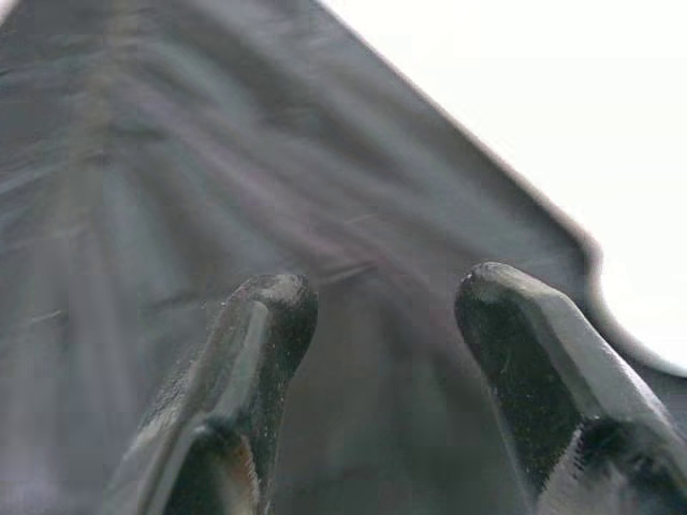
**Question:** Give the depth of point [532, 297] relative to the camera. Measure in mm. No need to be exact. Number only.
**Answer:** 75

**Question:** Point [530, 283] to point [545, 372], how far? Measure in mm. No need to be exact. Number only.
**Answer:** 22

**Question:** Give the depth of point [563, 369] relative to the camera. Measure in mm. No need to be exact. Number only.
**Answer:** 62

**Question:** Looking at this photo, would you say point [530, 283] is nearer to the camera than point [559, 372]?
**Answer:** no

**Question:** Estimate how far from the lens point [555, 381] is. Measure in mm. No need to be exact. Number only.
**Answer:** 63

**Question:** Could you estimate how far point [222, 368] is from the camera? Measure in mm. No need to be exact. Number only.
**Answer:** 63

